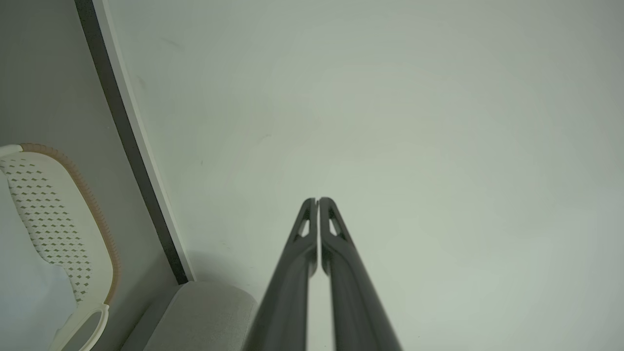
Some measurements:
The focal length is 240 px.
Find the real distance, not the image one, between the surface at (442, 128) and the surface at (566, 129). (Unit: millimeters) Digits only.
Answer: 322
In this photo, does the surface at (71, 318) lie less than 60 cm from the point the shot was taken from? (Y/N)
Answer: Y.
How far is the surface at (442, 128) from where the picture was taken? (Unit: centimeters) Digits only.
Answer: 58.0
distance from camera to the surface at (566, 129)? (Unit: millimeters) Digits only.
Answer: 572
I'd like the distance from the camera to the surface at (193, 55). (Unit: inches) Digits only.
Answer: 20.0
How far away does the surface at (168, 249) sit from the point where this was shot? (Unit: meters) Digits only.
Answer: 0.770
